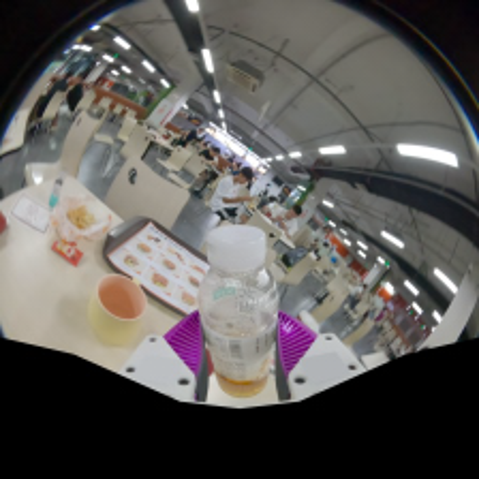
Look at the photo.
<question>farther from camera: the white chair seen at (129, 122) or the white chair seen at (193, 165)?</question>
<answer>the white chair seen at (193, 165)</answer>
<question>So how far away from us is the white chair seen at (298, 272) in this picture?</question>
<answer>about 206.7 centimetres</answer>
